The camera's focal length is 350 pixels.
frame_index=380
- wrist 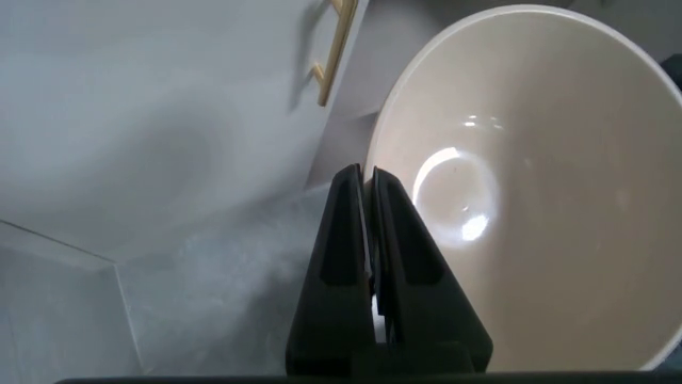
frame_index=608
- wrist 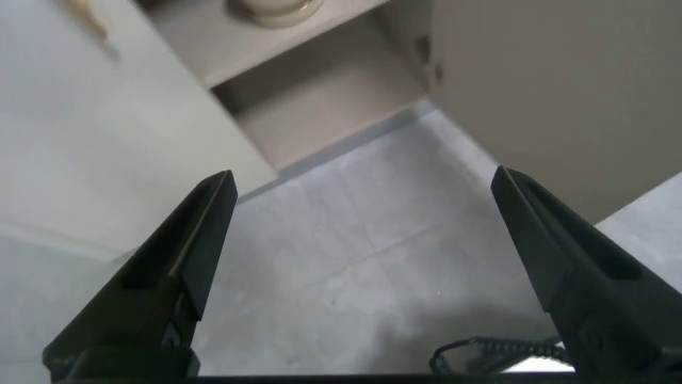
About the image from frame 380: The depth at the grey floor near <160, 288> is 80.1 cm.
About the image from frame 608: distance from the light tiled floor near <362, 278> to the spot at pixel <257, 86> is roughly 50.9 cm
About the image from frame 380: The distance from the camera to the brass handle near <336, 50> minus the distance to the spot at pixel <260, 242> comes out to -57.3 cm.
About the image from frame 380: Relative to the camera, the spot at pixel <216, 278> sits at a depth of 84.1 cm.
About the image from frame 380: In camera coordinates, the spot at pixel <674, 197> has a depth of 14.4 cm.
